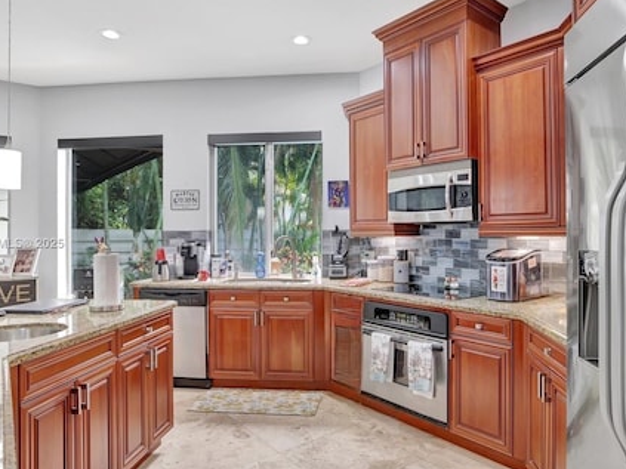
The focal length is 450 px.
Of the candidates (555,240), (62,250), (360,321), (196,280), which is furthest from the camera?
(62,250)

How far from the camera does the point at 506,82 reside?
2.73 metres

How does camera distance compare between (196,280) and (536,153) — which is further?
(196,280)

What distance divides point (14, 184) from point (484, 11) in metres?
3.72

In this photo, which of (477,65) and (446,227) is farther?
(446,227)

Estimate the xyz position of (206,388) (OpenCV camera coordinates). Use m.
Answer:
(-0.90, 1.33, 3.96)

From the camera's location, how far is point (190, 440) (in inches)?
116

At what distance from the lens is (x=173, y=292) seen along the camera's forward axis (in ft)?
13.2

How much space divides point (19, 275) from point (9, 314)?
2.48m

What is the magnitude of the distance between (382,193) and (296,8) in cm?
148

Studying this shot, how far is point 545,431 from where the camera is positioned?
80.2 inches

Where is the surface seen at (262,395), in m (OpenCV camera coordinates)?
(-0.40, 1.33, 3.74)

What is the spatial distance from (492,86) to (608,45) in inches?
73.6

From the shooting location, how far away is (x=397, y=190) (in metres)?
3.42

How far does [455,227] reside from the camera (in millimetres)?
3489

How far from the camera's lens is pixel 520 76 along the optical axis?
266 cm

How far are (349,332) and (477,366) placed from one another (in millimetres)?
1186

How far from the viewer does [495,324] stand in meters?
2.48

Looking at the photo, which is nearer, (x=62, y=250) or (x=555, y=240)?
(x=555, y=240)

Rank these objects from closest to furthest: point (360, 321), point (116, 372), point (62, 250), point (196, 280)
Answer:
1. point (116, 372)
2. point (360, 321)
3. point (196, 280)
4. point (62, 250)

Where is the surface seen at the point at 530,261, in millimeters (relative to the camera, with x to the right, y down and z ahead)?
(1366, 168, 2743)

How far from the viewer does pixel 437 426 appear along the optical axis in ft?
9.22

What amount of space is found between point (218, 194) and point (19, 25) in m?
2.03
